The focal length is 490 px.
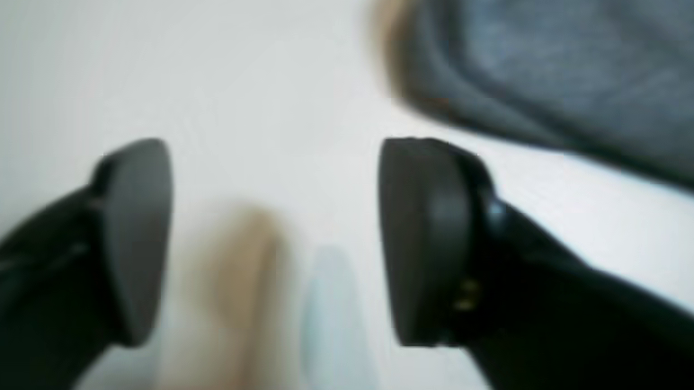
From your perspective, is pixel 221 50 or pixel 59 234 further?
pixel 221 50

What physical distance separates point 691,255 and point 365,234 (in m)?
0.095

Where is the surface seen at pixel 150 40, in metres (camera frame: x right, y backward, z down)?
(-0.072, -0.171, -0.056)

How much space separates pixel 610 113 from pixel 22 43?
0.207m

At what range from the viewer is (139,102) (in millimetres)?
166

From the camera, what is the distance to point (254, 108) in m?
0.166

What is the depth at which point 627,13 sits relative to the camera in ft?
0.566

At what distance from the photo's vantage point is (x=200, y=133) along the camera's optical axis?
164 mm

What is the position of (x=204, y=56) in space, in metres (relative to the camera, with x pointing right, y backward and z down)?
(-0.051, -0.170, -0.050)

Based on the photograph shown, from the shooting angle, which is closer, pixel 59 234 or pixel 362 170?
pixel 59 234

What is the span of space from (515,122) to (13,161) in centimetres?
17.3

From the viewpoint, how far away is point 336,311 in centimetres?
15.3

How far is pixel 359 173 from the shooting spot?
161 millimetres

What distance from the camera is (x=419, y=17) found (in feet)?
0.560

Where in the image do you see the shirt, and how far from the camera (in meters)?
(600,31), 0.171 meters

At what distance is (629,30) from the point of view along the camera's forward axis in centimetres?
17.1

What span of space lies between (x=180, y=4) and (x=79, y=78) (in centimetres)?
4.6
